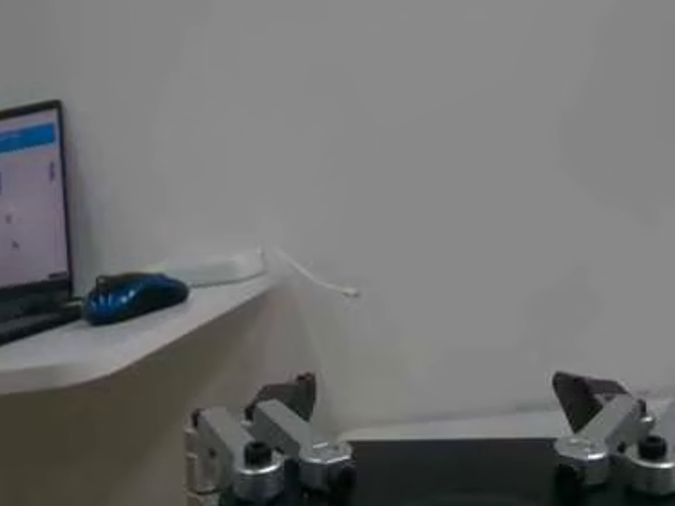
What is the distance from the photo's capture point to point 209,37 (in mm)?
697

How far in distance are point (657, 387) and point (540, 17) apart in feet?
1.40

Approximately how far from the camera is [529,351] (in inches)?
25.92

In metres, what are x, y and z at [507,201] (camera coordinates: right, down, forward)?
(0.188, -0.057, 0.642)

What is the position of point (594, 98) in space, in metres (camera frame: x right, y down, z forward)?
(0.274, -0.165, 0.608)

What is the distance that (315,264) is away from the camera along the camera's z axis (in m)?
0.70

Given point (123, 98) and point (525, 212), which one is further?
point (123, 98)

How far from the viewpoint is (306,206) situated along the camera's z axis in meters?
0.69

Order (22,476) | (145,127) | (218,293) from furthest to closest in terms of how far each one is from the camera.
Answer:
(22,476) > (145,127) > (218,293)

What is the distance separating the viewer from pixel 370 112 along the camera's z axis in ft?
2.18

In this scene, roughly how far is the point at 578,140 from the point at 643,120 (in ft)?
0.23

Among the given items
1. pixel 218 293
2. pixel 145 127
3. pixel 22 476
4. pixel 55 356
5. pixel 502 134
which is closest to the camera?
pixel 55 356

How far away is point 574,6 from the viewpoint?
60.2 centimetres

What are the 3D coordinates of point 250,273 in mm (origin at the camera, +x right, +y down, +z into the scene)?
(-91, 22, 657)

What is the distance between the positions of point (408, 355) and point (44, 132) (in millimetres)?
503

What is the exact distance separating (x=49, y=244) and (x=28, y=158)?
109 millimetres

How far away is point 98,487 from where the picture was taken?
80.1 centimetres

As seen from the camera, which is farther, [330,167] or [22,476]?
[22,476]

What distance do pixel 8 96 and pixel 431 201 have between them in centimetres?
53.0

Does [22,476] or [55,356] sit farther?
[22,476]

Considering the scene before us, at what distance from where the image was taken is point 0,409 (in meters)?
0.82

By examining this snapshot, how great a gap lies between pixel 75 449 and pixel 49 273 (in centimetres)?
24.0

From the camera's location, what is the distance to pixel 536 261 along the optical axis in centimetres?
64.3
